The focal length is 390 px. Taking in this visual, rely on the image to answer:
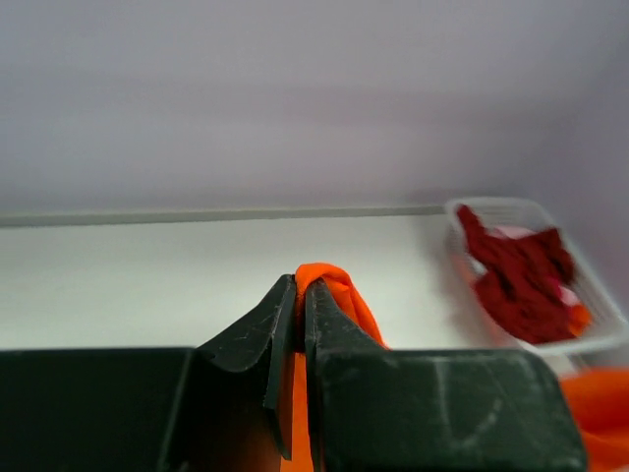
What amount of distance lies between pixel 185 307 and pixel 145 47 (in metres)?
0.409

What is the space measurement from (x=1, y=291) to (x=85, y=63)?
38.9cm

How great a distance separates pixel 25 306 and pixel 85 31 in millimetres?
428

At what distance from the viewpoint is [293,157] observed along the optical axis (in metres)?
0.756

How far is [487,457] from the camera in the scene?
1.12 inches

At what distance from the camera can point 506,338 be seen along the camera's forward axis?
2.197ft

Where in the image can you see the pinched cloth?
(329,285)

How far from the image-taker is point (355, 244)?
2.726 feet

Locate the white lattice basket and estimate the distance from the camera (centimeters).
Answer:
[600, 295], 74.7 centimeters

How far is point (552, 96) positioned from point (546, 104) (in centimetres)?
1.8

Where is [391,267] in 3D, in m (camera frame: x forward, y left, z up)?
(0.809, -0.156, -0.055)

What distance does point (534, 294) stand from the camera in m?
0.687

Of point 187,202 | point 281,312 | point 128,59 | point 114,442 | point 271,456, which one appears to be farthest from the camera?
point 187,202

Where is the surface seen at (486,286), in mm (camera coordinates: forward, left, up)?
(691, -304, -81)

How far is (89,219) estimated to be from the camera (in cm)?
74.3

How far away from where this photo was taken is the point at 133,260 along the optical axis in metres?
0.700

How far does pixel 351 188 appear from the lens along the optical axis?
33.80 inches

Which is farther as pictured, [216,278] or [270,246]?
[270,246]

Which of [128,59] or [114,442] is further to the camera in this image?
[128,59]
